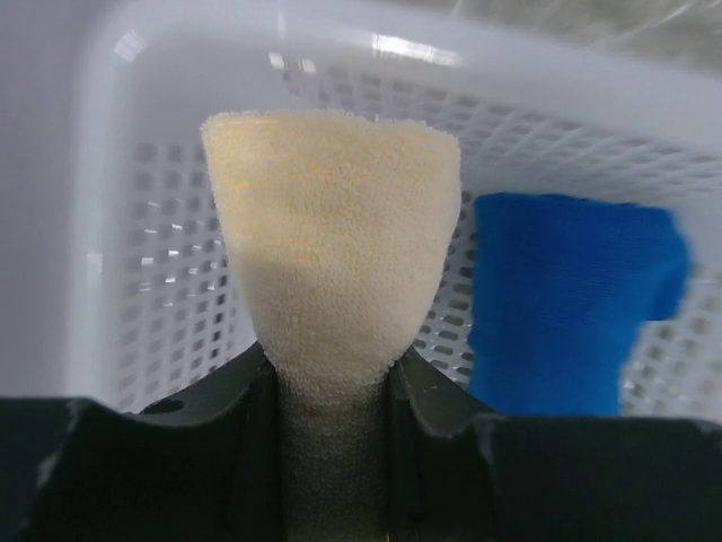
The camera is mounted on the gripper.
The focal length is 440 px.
lens-to-solid royal blue towel at <569, 299> distance (inches): 6.8
proximity winner point <49, 522> vs point <701, 219>: point <49, 522>
range to point <595, 154> (inches): 6.3
the solid royal blue towel at <569, 299> to point <253, 68> straight line (inches): 5.7
